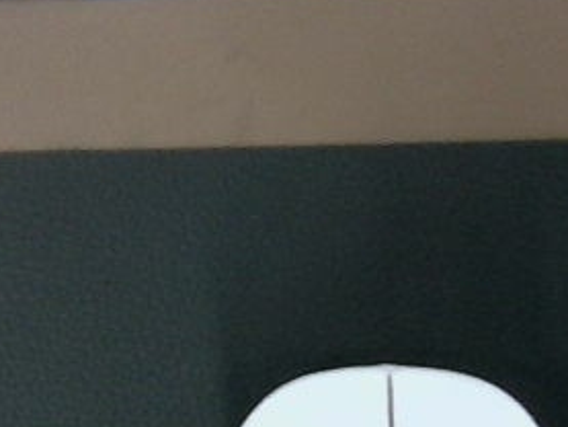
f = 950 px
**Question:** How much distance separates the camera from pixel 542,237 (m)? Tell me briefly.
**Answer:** 0.166 meters, roughly.

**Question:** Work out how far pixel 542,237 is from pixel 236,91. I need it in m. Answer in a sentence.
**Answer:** That's roughly 0.059 meters.

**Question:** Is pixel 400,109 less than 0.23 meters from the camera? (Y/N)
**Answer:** Y.

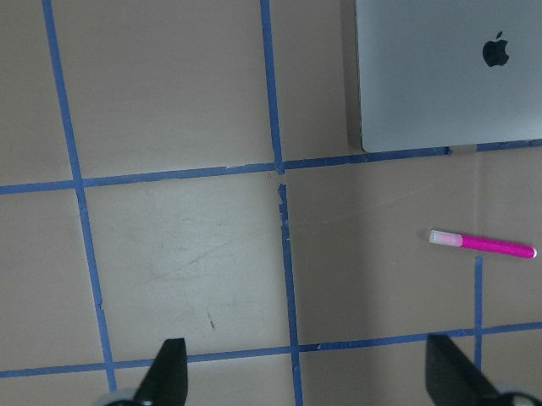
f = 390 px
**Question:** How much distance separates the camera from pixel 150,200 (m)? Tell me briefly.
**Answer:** 0.475 meters, roughly.

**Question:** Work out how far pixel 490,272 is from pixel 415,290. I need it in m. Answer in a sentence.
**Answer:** That's roughly 0.098 meters.

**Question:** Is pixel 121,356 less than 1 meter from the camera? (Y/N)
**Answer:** Y.

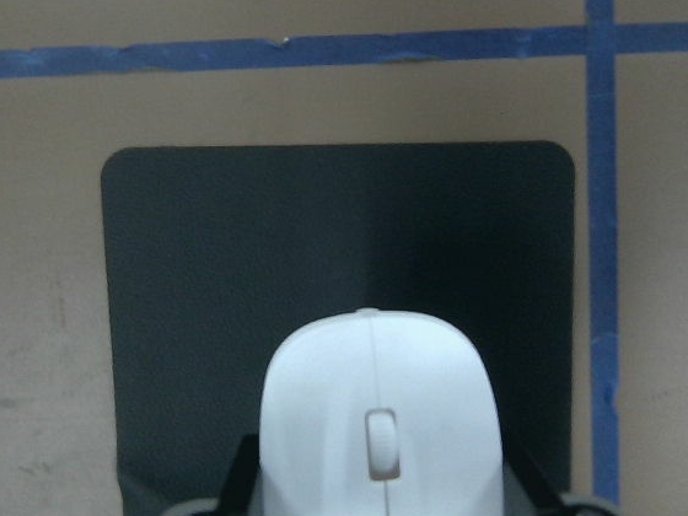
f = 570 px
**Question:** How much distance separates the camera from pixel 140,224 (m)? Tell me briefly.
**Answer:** 0.200 meters, roughly.

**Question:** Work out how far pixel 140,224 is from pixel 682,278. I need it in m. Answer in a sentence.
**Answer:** That's roughly 0.193 meters.

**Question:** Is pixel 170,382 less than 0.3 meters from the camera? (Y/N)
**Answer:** Y.

